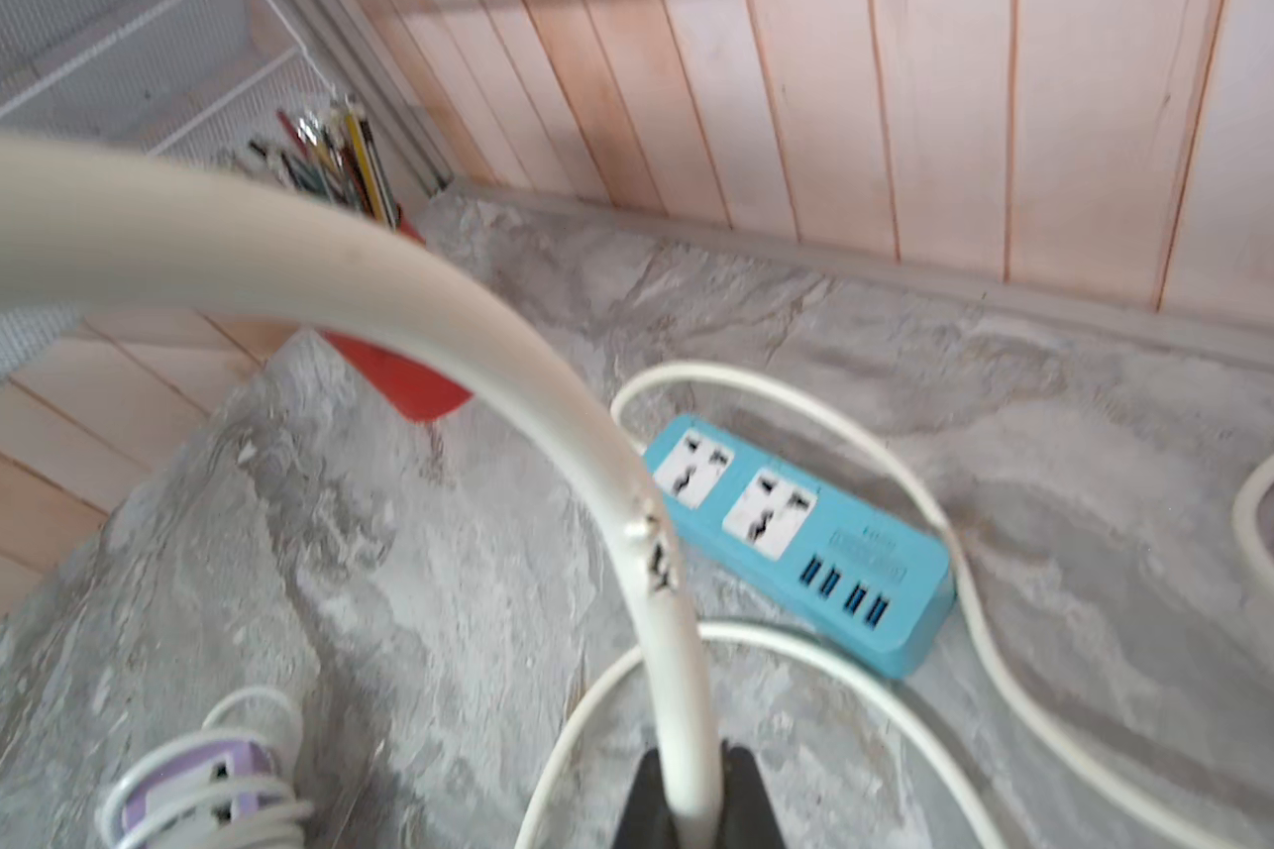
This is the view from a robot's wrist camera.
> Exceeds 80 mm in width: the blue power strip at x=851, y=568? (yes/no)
No
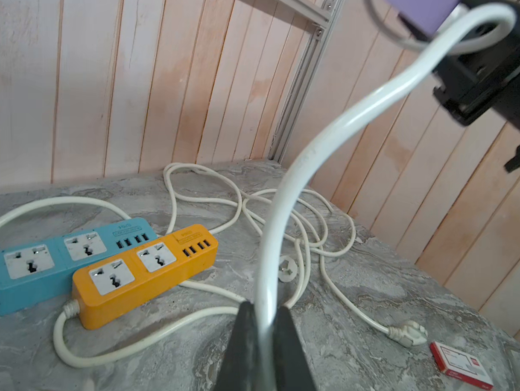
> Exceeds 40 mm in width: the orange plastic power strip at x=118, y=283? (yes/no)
Yes
